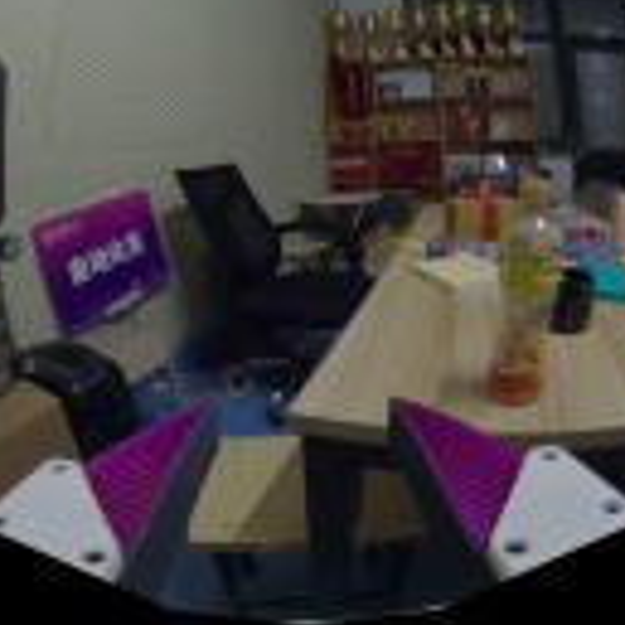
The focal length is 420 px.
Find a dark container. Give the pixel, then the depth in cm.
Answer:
[574,302], 52.0 cm

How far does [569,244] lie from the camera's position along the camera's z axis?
92.0 centimetres

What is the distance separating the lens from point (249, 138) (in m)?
2.334

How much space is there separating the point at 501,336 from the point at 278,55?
8.945 feet

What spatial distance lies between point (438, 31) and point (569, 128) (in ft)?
4.671

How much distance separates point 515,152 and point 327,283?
2.279m

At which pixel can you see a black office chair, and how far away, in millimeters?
(244, 239), 1755 millimeters

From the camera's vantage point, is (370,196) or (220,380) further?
(370,196)

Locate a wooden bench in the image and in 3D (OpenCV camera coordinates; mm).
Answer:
(273, 491), at (-70, 342, 748)

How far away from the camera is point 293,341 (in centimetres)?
222.2

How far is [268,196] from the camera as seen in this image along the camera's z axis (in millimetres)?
2649

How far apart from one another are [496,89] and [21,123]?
329.0cm

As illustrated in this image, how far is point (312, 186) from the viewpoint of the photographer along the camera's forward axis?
3.268m

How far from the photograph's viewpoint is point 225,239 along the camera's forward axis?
5.352 feet

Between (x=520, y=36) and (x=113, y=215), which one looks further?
(x=520, y=36)

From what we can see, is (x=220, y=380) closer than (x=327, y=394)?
No

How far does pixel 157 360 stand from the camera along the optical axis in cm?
131.4

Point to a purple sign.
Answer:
[99,249]

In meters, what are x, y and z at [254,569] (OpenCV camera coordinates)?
(-0.152, 0.721, 1.002)

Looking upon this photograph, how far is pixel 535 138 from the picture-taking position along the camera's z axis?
9.334 feet

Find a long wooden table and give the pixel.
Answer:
(612, 380)

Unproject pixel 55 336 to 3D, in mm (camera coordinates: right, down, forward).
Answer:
(-896, 120, 1297)
